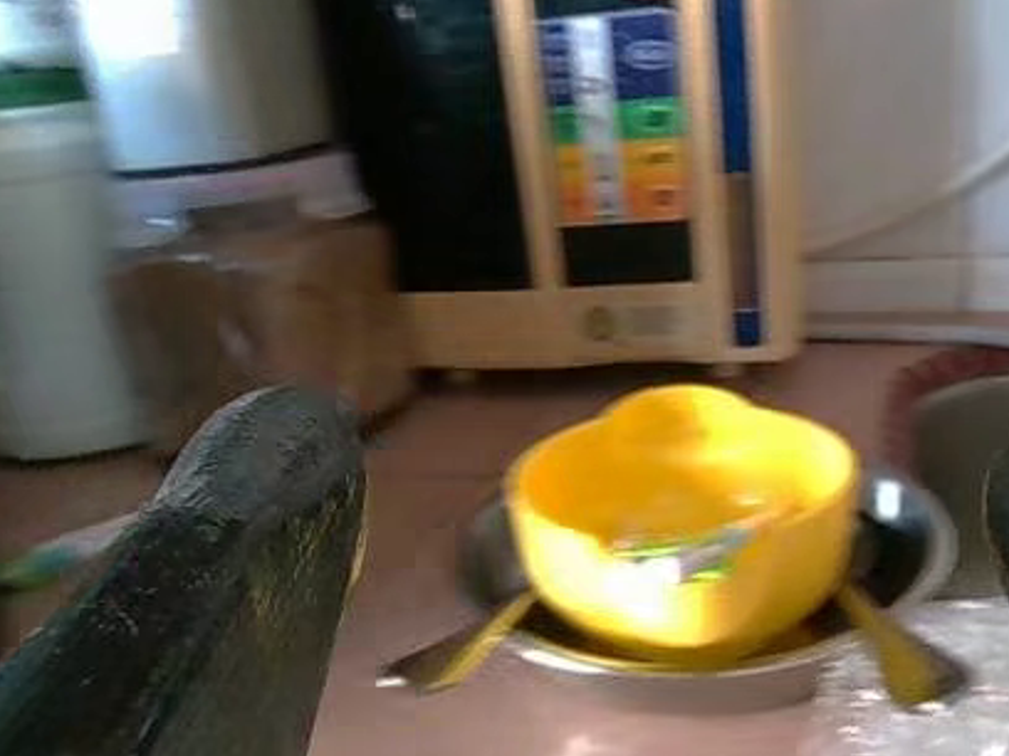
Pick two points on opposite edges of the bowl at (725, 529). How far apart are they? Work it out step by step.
True size: about 10.7 cm
Edges: (505, 502), (849, 545)
Size in the image = sqrt((849 - 505)^2 + (545 - 502)^2) = 347 px
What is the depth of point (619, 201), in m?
0.505
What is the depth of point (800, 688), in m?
0.275
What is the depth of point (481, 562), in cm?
33.3
